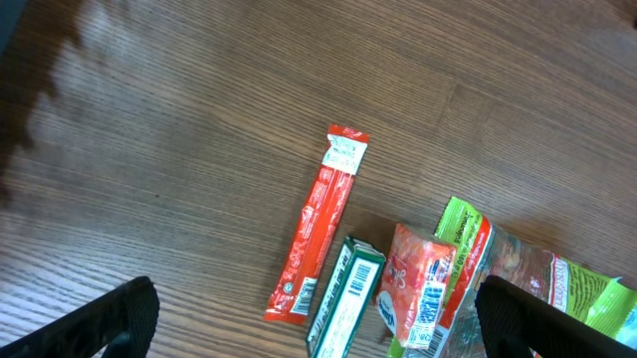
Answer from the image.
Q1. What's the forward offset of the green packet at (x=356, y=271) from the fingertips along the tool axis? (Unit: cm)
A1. Approx. 10.1 centimetres.

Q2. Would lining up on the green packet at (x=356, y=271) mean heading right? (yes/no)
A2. Yes

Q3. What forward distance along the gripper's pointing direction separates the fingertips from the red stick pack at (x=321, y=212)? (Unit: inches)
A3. Around 5.2 inches forward.

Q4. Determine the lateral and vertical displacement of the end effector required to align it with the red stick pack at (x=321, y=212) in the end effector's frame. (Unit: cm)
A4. Go 0.3 centimetres right and 5.4 centimetres down.

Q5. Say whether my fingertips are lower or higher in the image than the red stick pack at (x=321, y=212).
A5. The fingertips are lower in the image.

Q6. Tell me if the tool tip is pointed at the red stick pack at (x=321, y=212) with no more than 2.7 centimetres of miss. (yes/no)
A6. No

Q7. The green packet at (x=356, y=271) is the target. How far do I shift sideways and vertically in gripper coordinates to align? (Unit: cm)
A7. You'd move 2.7 centimetres right and 8.3 centimetres down.

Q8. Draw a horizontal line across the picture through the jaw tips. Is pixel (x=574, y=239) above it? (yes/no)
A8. Yes.

